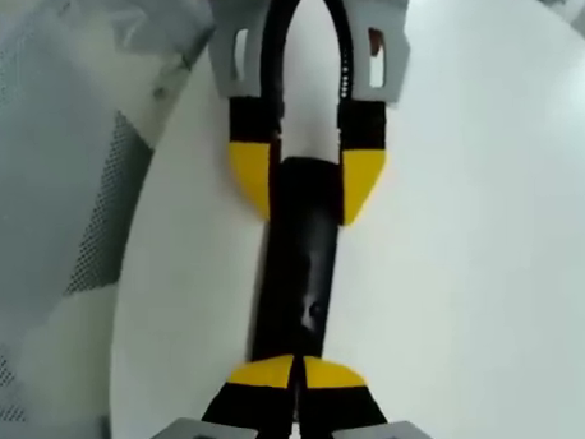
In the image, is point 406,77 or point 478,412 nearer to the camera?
point 478,412

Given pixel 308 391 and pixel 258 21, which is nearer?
pixel 308 391

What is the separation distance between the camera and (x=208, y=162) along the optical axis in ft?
0.562

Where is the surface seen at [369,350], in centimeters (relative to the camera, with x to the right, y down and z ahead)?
(4.5, 7.6, 14.0)

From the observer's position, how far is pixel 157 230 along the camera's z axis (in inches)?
6.36

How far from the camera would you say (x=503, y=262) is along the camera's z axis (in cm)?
14.7

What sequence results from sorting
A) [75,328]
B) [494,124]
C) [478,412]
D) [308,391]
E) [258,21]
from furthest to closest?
[75,328] → [494,124] → [478,412] → [258,21] → [308,391]

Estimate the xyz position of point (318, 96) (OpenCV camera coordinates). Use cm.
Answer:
(1.9, -8.9, 18.1)

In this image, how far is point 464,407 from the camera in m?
0.124

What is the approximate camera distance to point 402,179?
0.537 feet

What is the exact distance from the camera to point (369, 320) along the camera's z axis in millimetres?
144

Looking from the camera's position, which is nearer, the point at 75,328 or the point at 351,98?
the point at 351,98

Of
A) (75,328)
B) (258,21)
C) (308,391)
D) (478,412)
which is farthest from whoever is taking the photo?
(75,328)

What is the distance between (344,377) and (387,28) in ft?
0.461

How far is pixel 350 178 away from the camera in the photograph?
12.8 cm

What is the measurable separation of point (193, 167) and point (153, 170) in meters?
0.032

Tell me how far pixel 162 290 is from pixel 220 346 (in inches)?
1.97

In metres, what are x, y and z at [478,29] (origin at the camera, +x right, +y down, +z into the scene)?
(0.226, -0.233, 0.209)

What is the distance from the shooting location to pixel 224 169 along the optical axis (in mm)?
169

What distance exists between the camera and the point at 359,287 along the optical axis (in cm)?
14.9

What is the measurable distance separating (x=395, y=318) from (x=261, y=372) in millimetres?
93

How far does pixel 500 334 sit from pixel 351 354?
111 mm

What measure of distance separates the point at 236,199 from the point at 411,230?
0.110 m
